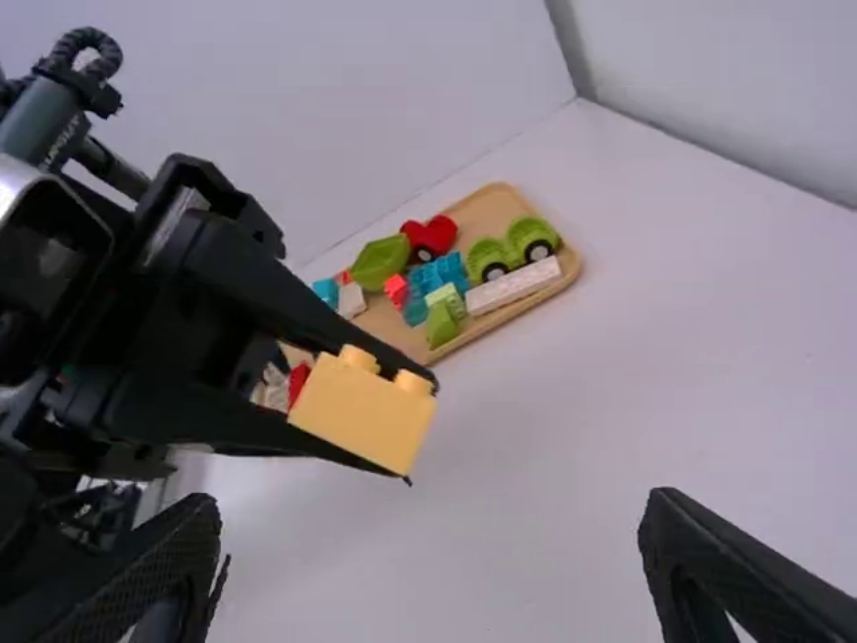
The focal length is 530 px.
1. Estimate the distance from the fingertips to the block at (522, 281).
42.9 centimeters
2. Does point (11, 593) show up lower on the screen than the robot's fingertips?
yes
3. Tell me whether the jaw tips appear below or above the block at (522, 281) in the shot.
below
